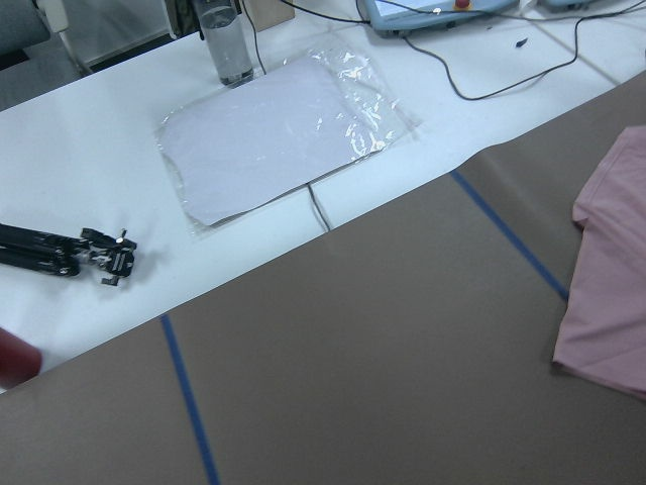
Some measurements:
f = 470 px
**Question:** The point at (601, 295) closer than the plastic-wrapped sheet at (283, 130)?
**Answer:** Yes.

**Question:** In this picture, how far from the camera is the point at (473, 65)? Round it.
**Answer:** Around 0.88 meters.

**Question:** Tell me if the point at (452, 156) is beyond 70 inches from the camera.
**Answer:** No.

